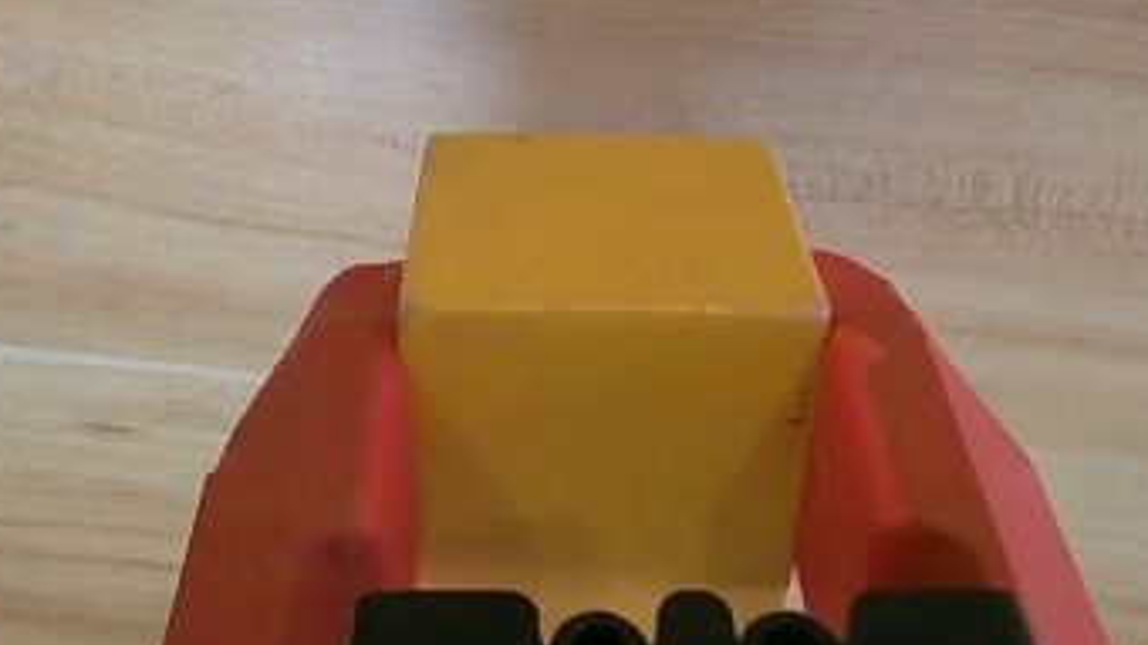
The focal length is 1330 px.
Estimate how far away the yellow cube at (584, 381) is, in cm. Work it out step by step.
Physical size ~ 3.8 cm
Edge pixels: (413, 381), (815, 381)
Size in the image = 815 - 413 = 402 px
Depth = focal length * physical size / size in the image = 1330 * 3.8 / 402 = 12.6 cm
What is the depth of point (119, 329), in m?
0.22
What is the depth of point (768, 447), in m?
0.13
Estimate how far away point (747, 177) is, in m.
0.14
